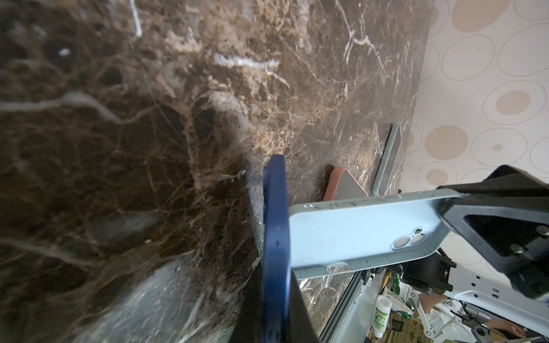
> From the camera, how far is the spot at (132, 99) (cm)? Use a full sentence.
The spot at (132, 99) is at a depth of 7.2 centimeters.
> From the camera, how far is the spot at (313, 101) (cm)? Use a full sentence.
The spot at (313, 101) is at a depth of 16.4 centimeters.
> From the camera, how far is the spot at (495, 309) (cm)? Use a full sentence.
The spot at (495, 309) is at a depth of 37.3 centimeters.
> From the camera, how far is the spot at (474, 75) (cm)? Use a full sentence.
The spot at (474, 75) is at a depth of 53.7 centimeters.
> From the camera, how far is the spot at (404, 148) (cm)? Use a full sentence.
The spot at (404, 148) is at a depth of 58.9 centimeters.
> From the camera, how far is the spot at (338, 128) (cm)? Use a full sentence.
The spot at (338, 128) is at a depth of 21.1 centimeters.
